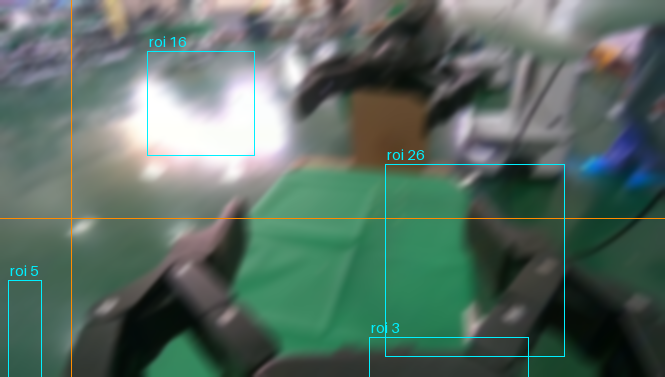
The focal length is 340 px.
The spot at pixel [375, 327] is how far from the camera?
around 0.63 metres

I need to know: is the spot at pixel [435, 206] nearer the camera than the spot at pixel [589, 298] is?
no

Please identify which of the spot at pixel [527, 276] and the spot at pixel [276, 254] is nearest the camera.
the spot at pixel [527, 276]

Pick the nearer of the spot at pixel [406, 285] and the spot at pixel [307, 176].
the spot at pixel [406, 285]

